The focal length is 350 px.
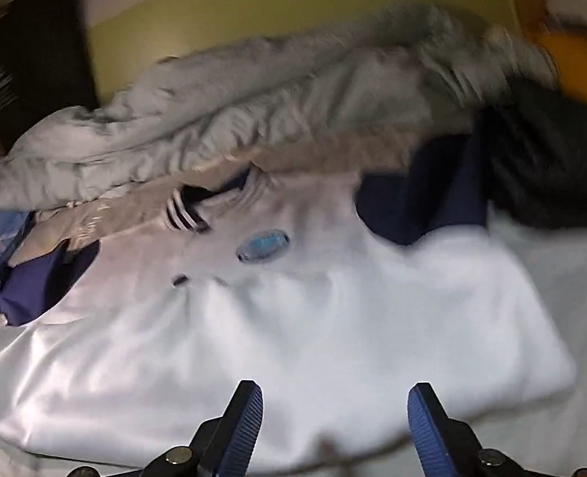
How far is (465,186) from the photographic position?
12.43 inches

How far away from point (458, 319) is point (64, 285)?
1.704ft

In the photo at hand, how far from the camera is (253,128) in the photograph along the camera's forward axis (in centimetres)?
70.5

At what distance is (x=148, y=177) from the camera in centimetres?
75.6

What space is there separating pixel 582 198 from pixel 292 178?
0.396 meters

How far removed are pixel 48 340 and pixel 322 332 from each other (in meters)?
0.310

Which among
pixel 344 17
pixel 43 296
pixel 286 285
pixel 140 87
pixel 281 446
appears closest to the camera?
pixel 281 446

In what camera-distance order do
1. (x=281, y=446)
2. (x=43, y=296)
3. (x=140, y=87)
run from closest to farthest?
(x=281, y=446), (x=43, y=296), (x=140, y=87)

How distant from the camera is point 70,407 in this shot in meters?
0.225

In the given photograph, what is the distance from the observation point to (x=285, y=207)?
0.461 m

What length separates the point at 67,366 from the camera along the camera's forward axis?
0.268 meters

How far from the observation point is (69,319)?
372 mm

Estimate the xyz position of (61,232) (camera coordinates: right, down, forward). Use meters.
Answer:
(-0.554, -0.041, 0.695)

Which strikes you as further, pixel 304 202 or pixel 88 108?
pixel 88 108

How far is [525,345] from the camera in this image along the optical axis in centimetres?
16.9

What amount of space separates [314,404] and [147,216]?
1.781ft

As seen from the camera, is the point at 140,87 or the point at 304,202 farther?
the point at 140,87

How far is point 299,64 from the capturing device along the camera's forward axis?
70.5cm

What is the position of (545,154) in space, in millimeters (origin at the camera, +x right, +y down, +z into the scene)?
(228, -90, 256)

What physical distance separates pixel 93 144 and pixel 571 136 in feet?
2.947

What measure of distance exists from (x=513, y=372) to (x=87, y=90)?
1345 mm

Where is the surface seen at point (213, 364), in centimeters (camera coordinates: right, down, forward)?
(-6.0, 8.8, 23.4)

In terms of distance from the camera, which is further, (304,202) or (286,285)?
(304,202)
